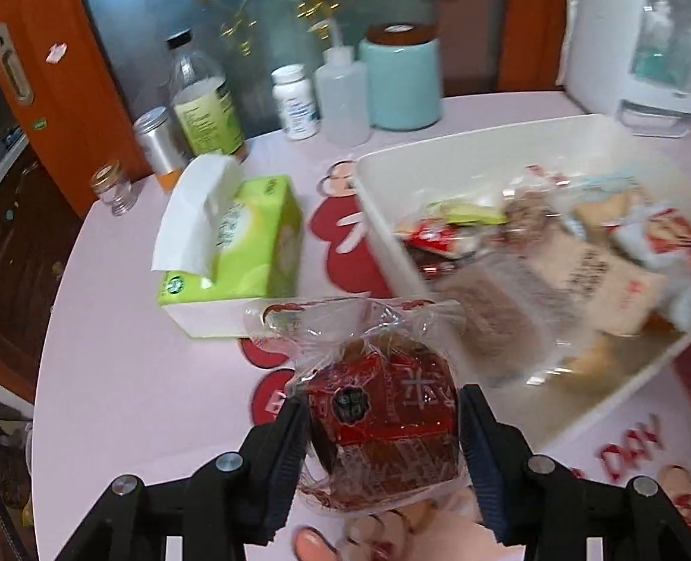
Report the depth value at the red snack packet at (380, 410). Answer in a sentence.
From where the picture was taken, the red snack packet at (380, 410) is about 9.7 cm away.
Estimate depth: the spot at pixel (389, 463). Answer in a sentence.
The spot at pixel (389, 463) has a depth from the camera of 9.5 cm.
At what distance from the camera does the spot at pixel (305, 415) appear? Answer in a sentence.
The spot at pixel (305, 415) is at a depth of 10.2 cm.
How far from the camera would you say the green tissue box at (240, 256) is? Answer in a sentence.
The range from the camera to the green tissue box at (240, 256) is 25.5 cm.
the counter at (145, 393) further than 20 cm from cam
yes
